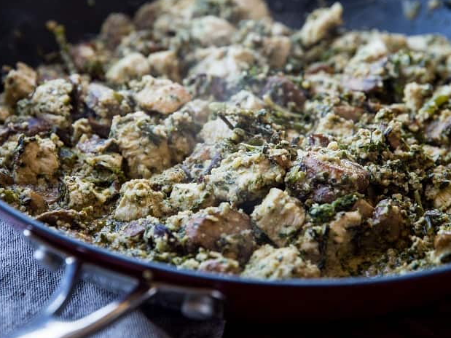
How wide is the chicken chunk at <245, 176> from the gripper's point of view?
0.024 m.
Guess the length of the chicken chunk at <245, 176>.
0.038 m.
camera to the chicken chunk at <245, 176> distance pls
0.558 m.
